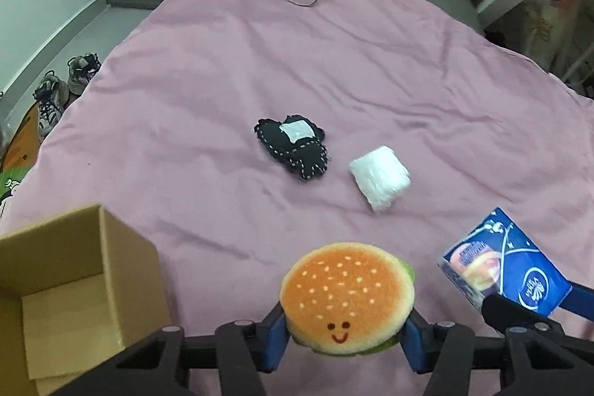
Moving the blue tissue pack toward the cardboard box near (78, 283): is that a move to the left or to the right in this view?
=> left
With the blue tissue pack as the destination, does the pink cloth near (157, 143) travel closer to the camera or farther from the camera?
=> closer
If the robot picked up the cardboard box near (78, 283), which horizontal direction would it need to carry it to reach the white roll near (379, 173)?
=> right
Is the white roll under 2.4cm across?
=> no
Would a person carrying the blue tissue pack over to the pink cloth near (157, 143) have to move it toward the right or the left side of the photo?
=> left
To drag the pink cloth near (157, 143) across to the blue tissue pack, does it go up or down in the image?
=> down
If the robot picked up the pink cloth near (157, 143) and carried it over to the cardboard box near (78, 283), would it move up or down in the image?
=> down
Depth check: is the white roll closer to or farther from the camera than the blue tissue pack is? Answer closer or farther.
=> farther
